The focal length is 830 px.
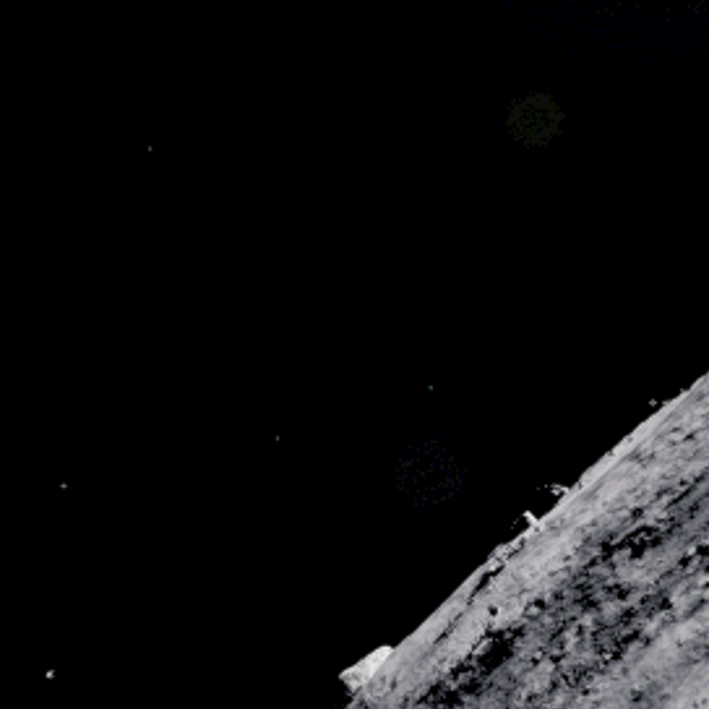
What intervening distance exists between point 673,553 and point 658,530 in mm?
3615

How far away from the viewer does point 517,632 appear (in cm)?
3604

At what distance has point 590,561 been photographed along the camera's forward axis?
1295 inches

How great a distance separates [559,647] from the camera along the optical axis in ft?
90.1

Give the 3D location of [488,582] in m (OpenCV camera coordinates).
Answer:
(9.22, 14.66, 55.26)

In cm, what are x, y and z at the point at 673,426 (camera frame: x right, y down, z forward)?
(1628, 360, 4048)

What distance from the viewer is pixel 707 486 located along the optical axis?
25422mm

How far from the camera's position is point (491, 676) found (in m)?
34.2

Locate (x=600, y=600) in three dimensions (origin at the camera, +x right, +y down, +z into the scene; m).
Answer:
(8.23, 7.97, 27.14)

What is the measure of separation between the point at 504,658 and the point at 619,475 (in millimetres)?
14666

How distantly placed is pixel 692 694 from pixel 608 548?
1800 cm

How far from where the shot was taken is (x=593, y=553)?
110ft

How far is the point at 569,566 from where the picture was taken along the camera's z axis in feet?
119

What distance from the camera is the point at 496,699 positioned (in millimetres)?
30019

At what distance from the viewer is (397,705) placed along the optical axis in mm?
49306
